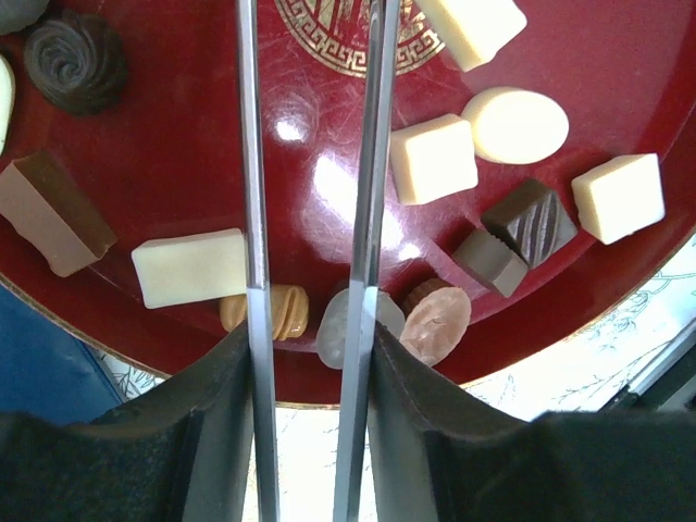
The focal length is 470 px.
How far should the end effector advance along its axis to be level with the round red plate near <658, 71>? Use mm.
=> 90 mm ahead.
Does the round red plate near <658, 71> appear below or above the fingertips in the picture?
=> The round red plate near <658, 71> appears above the fingertips in the picture.
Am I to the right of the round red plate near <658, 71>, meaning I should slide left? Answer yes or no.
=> no
